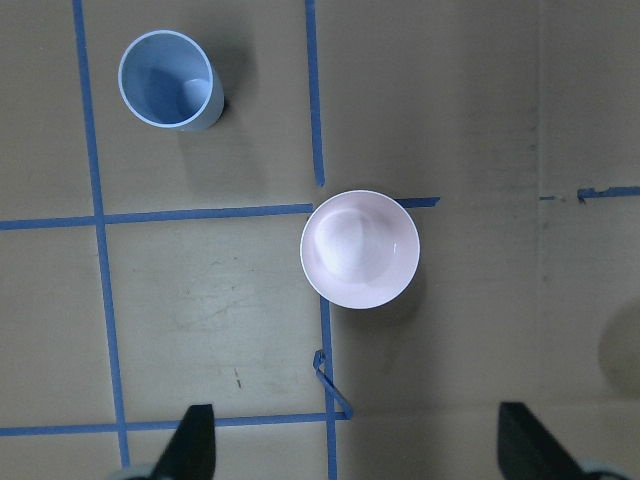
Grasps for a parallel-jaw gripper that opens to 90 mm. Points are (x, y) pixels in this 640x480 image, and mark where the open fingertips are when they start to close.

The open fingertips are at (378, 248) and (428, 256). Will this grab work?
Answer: Yes

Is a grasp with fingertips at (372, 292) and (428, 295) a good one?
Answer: No

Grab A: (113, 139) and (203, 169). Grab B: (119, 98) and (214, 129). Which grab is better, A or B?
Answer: B

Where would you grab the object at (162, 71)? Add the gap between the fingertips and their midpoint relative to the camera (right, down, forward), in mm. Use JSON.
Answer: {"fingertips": [[148, 127], [200, 41]], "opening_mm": 90, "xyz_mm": [-135, -139, 416]}

